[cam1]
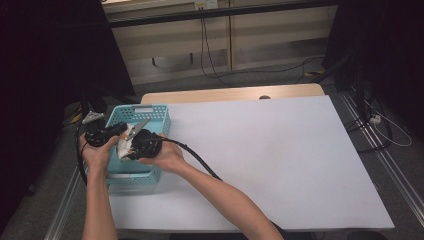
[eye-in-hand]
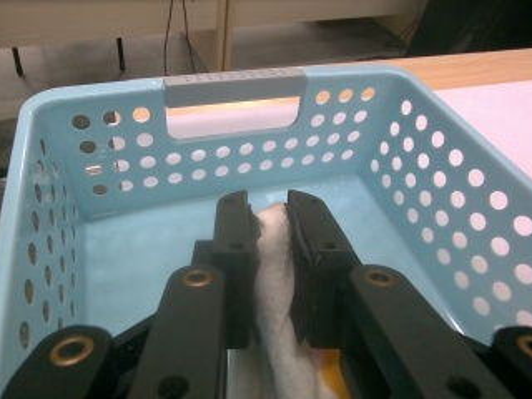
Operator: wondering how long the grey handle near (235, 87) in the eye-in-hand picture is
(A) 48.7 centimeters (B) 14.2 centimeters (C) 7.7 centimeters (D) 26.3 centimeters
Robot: (C) 7.7 centimeters
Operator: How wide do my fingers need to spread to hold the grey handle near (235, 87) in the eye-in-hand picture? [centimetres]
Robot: 1.6 centimeters
